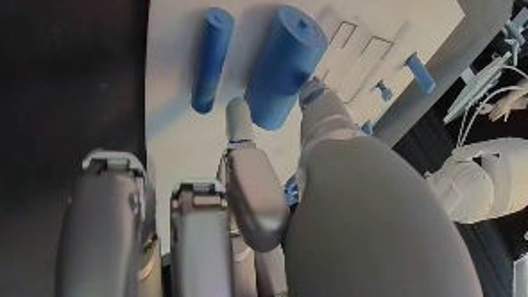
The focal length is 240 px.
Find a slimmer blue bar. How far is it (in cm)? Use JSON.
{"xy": [213, 56], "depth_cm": 10.8}
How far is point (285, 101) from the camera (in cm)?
14.4
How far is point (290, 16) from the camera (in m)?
0.12
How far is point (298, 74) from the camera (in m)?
0.13
